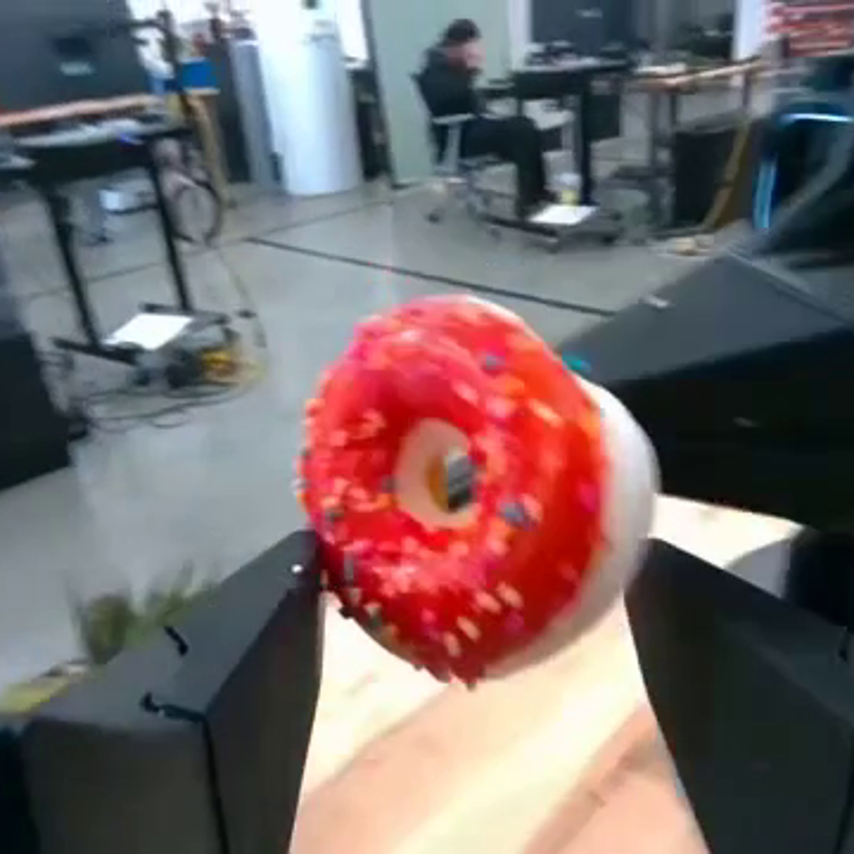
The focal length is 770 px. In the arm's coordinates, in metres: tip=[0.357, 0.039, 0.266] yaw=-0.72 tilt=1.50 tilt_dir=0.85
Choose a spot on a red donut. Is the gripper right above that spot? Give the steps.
Red donut: at (459, 485)
Going straight down, the gripper lands at: (488, 568)
Offset right in the image: about -0.005 m
Offset up in the image: about -0.007 m (as if seen from straight overhead; perspective puts the point's pixel above the landing spot)
Image right, in the arm's axes = (cos(yaw), sin(yaw)) = (cos(-0.72), sin(-0.72)) = (0.752, -0.659)
Image up, in the arm's axes = (-sin(yaw), cos(yaw)) = (0.659, 0.752)
Move = offset right * image right + offset up * image up = -0.005 * (0.752, -0.659) + (-0.007) * (0.659, 0.752) = (-0.008, -0.002) m
Goal = tip + move = (0.357, 0.039) + (-0.008, -0.002) = (0.349, 0.037) m
Length of the move = sqrt((-0.008)^2 + (-0.002)^2) = 0.008 m
Lined up (within 0.02 m)? 0.008 < 0.02, so yes
